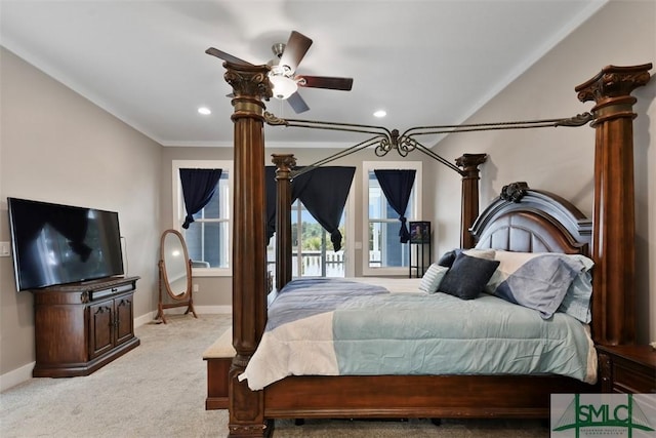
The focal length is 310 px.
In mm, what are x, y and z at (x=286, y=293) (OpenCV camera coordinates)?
(-339, 610, 2523)

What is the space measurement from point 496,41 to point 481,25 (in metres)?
0.30

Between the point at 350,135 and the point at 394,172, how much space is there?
1.02m

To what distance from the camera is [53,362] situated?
9.25ft

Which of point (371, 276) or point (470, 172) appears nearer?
point (470, 172)

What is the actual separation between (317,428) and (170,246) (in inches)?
158

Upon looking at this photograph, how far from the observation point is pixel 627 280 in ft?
5.57

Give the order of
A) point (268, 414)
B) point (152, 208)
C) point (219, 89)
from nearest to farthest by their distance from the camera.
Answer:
1. point (268, 414)
2. point (219, 89)
3. point (152, 208)

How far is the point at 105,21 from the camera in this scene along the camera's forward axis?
2271 mm

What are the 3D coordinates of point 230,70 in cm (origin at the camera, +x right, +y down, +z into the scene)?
(-55, -83, 172)

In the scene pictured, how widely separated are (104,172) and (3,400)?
2.42m

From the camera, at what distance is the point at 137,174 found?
4516 millimetres

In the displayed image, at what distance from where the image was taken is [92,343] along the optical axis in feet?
9.68

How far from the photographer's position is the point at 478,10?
214 centimetres

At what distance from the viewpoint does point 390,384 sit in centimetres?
186

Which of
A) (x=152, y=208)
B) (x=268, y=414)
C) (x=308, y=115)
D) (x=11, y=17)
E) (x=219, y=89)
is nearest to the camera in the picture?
(x=268, y=414)

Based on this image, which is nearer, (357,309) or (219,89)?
(357,309)

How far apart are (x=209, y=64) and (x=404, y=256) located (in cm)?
409

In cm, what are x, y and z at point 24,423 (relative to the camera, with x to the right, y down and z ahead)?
(-209, 140, 212)

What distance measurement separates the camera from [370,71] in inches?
116

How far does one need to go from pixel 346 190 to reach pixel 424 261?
178 centimetres

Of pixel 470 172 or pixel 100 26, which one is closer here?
pixel 100 26

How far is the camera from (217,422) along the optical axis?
2.13 m
